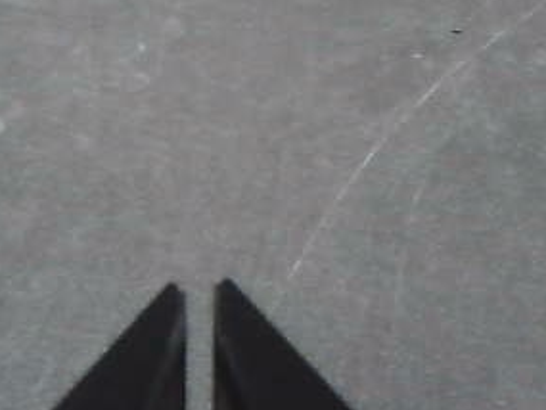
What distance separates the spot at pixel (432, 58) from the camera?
The spot at pixel (432, 58) sits about 17.2 inches away.
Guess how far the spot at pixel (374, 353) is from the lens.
It's 11.1 inches away.
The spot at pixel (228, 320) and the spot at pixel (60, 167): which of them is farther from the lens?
That would be the spot at pixel (60, 167).
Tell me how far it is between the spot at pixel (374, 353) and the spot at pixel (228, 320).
Just about 7.0 inches.
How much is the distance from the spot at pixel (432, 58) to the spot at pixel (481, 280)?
Around 6.1 inches, point to point.
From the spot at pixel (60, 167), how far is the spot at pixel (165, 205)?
Best guess: 1.7 inches.
